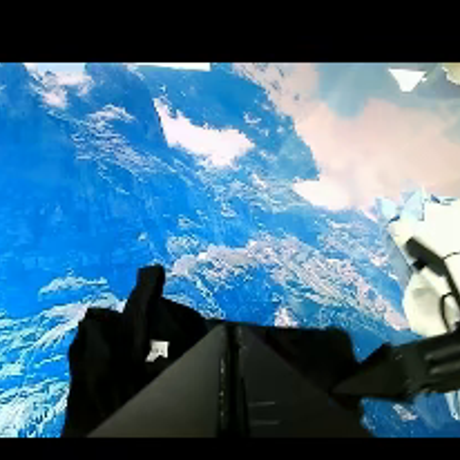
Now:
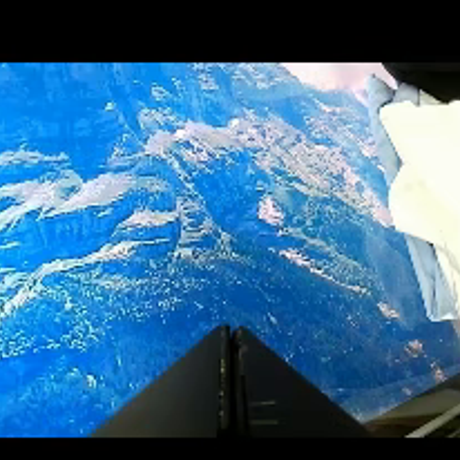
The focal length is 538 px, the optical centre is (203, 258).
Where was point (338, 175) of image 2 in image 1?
[350, 284]
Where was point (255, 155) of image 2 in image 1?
[271, 270]
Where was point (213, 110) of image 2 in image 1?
[232, 234]
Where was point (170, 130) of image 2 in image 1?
[194, 253]
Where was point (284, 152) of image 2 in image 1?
[298, 267]
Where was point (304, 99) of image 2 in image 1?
[316, 219]
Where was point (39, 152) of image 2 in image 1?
[82, 278]
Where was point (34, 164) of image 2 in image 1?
[79, 288]
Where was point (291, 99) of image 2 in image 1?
[304, 220]
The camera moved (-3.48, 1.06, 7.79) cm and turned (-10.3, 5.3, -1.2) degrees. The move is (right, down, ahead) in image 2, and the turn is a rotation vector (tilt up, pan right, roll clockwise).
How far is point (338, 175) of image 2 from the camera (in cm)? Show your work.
Match in image 1: (350, 284)
Lens distortion: small
Without the rotation = (350, 284) rotated by (10.3, -5.3, 1.2) degrees = (299, 190)
Shift in x = 299 − 338 = -39 px
Pixels from centre = 299 − 203 = 96 px
Depth = (focal length × move right − pixels from centre × move ahead) ÷ shift = (538 × (-3.48) − 96 × 7.79) ÷ (-39) = (-1872.24 − 747.84) ÷ (-39) = -2620.08 ÷ (-39) = 67.2 cm
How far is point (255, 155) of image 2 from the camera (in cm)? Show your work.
Match in image 1: (271, 270)
Lens distortion: small
Without the rotation = (271, 270) rotated by (10.3, -5.3, 1.2) degrees = (222, 174)
Shift in x = 222 − 255 = -33 px
Pixels from centre = 222 − 203 = 19 px
Depth = (focal length × move right − pixels from centre × move ahead) ÷ shift = (538 × (-3.48) − 19 × 7.79) ÷ (-33) = (-1872.24 − 148.01) ÷ (-33) = -2020.25 ÷ (-33) = 61.2 cm
